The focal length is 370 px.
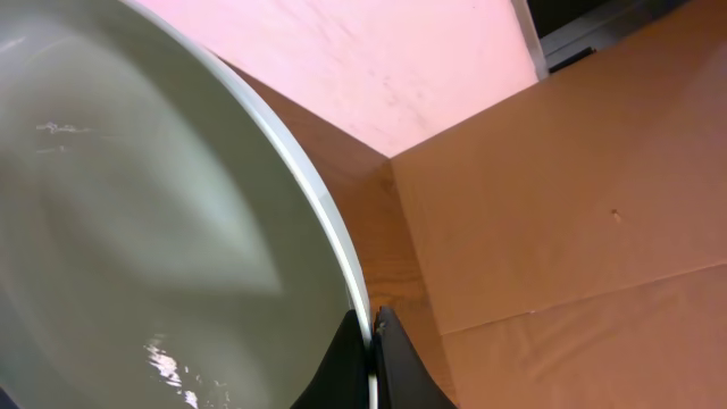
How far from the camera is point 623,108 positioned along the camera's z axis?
61.0 cm

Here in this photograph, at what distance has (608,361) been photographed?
551 mm

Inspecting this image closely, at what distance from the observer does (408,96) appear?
677 mm

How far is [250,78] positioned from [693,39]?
69.4cm

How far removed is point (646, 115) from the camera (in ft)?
1.930

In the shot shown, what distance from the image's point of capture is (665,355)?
1.691 ft

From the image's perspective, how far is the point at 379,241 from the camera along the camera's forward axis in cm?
67.1

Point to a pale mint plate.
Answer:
(149, 227)

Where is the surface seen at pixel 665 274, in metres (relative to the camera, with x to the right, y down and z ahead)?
(0.446, 0.104, 0.533)

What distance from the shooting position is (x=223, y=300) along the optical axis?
124 millimetres

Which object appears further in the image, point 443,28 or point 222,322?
point 443,28

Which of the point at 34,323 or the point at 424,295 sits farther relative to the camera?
the point at 424,295

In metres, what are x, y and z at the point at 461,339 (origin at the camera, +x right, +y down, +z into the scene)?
(0.189, 0.254, 0.684)

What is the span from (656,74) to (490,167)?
11.63 inches

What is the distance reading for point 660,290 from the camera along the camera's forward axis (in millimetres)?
532

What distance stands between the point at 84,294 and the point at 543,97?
0.751 metres

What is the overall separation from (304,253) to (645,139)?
0.678m

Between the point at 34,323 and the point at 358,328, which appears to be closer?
the point at 358,328
